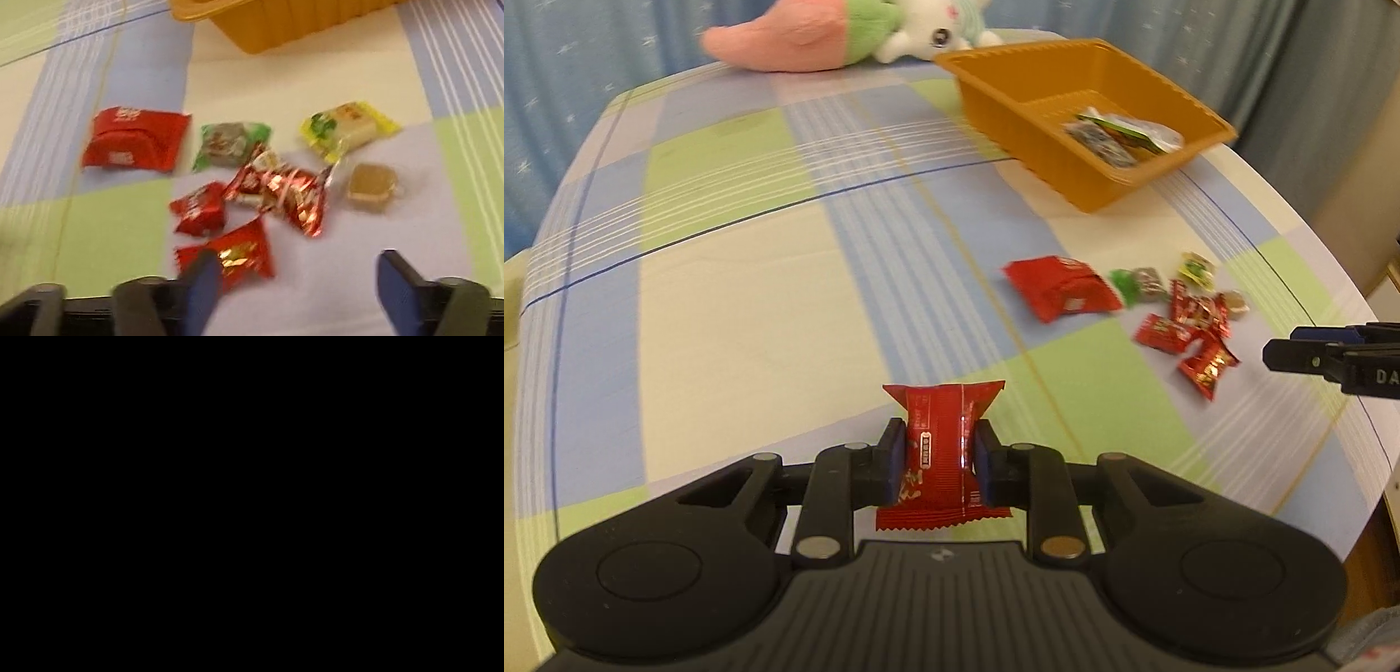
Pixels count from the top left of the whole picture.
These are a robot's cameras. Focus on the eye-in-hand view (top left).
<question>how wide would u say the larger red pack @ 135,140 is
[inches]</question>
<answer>approximately 1.4 inches</answer>
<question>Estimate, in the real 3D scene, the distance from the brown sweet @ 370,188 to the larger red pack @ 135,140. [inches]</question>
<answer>approximately 5.3 inches</answer>
